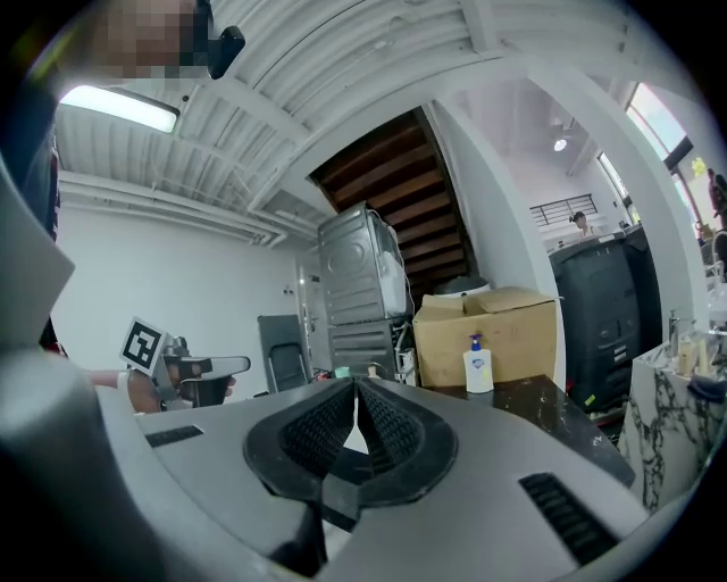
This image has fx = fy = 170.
Input: Relative to the camera, is the point at (x=425, y=205) farther off than the point seen at (x=477, y=365)? (Y/N)
Output: Y
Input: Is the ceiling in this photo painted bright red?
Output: No, it's white.
Input: What distance separates the point seen at (x=477, y=365) from the point at (x=453, y=323)?
Output: My estimate is 0.16 meters.
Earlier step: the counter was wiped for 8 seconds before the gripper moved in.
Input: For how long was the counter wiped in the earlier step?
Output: The counter was wiped for 8 seconds.
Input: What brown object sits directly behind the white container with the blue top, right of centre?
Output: Box
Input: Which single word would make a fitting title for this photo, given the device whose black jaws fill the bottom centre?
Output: Gripper
